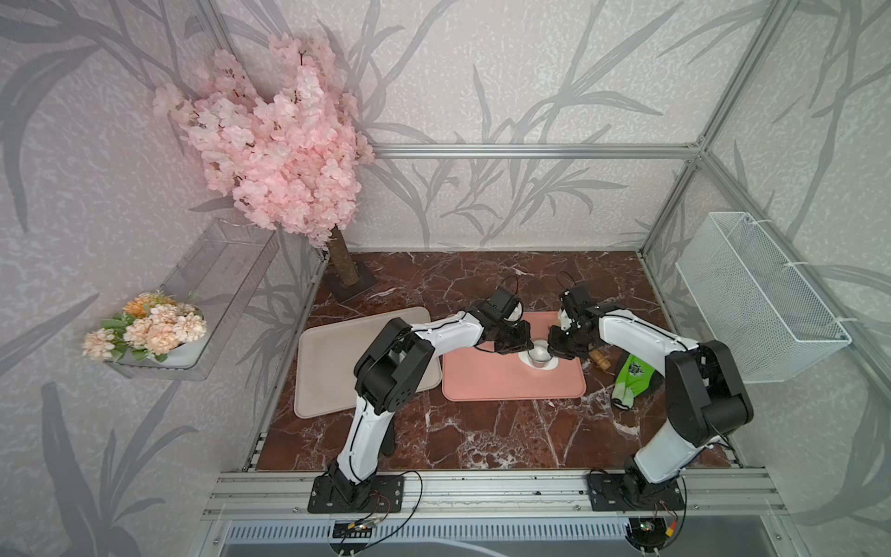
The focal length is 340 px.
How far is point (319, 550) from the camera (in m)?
0.698
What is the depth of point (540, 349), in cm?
95.6
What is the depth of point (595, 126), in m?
0.938
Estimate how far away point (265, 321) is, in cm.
95.1
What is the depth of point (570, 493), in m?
0.766
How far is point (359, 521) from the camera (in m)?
0.721
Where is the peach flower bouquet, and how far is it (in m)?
(154, 325), 0.503 m
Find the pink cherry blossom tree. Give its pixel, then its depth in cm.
(292, 157), 70.0 cm
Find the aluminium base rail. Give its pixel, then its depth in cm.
(235, 494), 76.6 cm
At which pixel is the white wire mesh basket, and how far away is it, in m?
(777, 329), 0.609 m
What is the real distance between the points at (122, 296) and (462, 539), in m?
0.769
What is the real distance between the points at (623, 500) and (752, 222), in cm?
67.7
